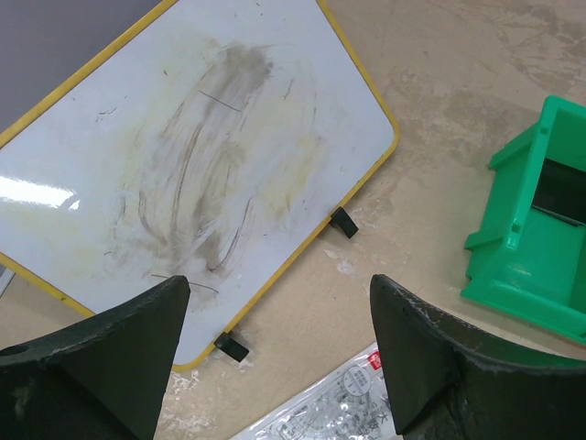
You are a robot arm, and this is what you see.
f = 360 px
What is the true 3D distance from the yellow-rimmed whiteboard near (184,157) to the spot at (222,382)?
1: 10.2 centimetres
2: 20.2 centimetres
2

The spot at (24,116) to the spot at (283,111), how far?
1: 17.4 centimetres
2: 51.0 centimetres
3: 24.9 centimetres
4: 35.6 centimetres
1

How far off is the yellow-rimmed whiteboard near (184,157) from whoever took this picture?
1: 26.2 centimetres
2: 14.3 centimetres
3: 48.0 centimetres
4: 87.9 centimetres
1

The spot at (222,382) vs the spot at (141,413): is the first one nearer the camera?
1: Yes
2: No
2

